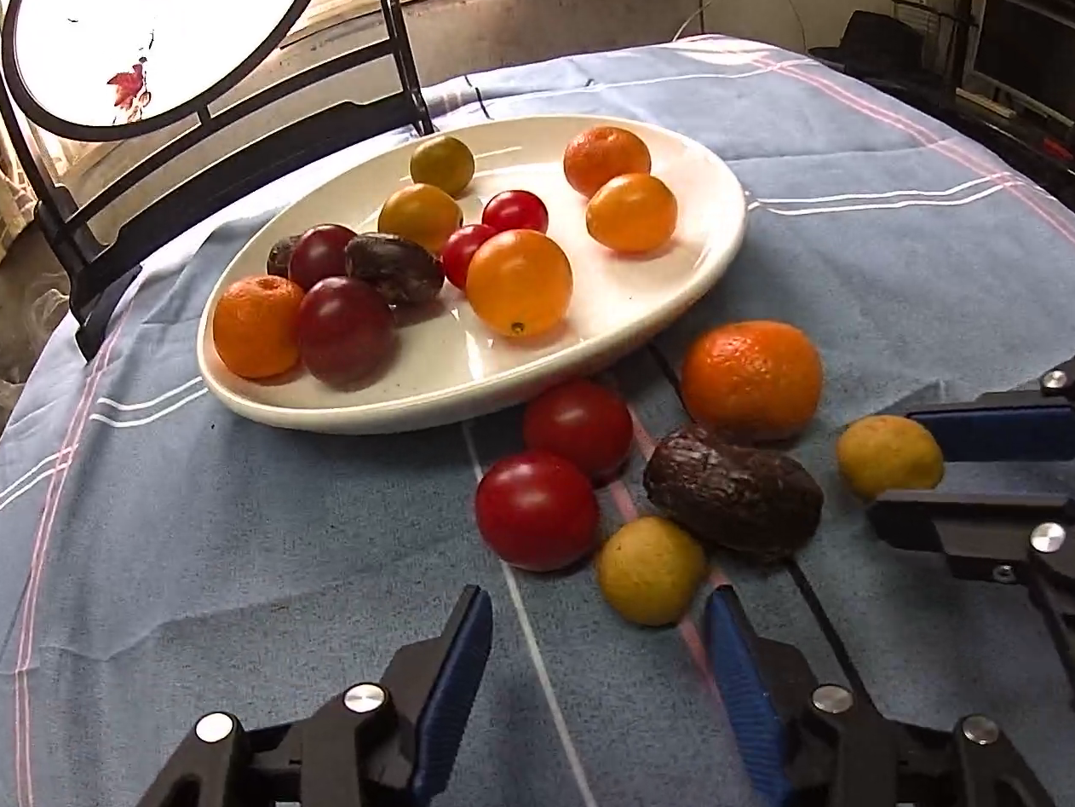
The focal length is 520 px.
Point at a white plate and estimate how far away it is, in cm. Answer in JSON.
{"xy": [450, 371], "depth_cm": 18.0}
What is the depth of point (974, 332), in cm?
18.0
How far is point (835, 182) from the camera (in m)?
0.265
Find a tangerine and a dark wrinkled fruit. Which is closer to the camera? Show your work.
Tangerine: pixel (753, 376), depth ~ 13.7 cm
Dark wrinkled fruit: pixel (748, 498), depth ~ 11.4 cm
Depths: 11.4 < 13.7
Closer to the camera: dark wrinkled fruit
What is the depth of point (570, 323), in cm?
18.9
